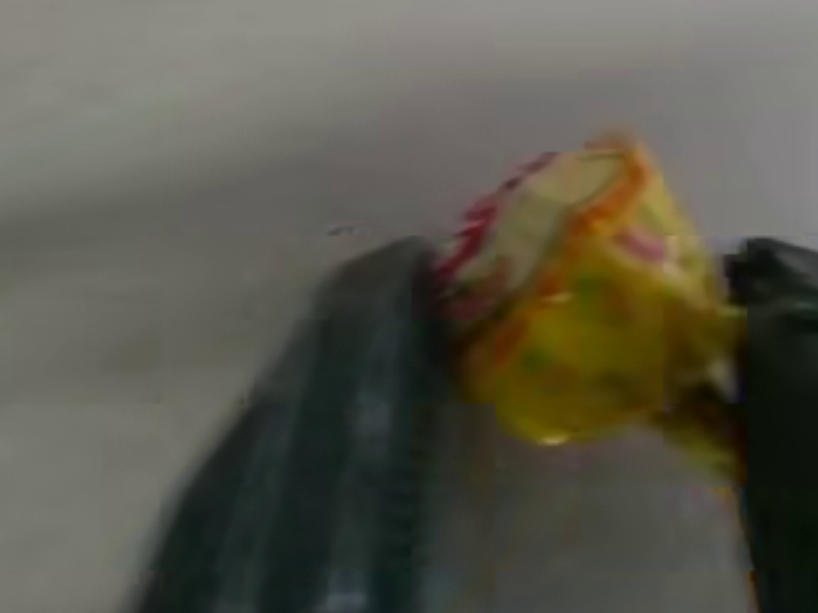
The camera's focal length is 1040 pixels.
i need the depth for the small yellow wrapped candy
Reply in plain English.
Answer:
The range from the camera to the small yellow wrapped candy is 3.5 in.
